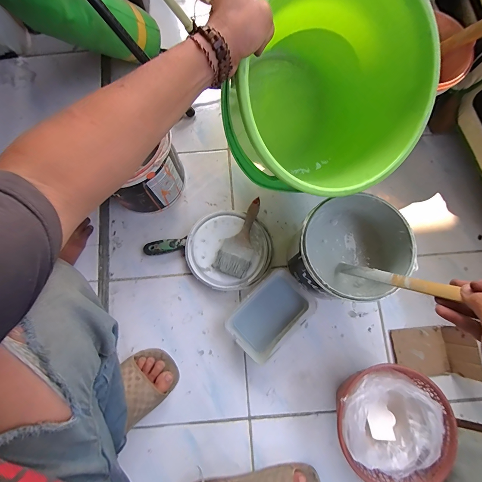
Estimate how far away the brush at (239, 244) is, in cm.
59.0
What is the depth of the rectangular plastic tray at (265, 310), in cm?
56.7
